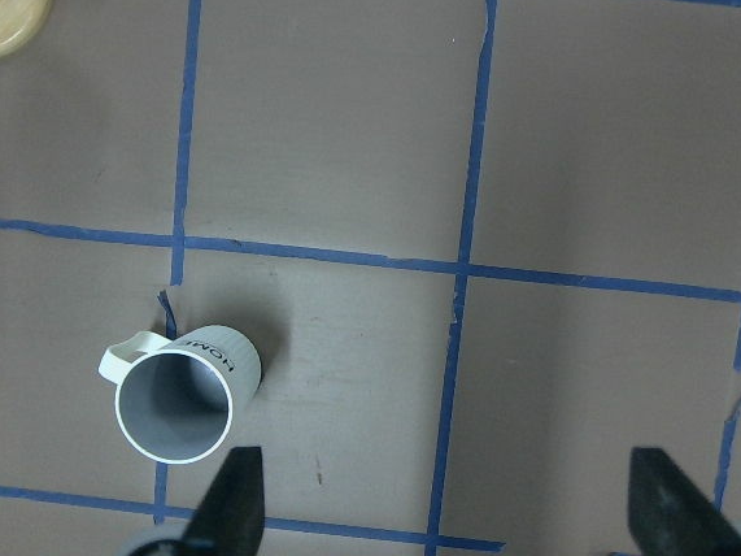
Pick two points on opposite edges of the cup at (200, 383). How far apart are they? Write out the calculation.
True size ≈ 11.4 cm
Endpoints: (117, 415), (260, 361)
Size in the image = √((260 - 117)² + (415 - 361)²) = 153 px
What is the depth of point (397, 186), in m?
0.501
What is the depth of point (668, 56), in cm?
48.8
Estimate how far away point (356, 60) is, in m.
0.494
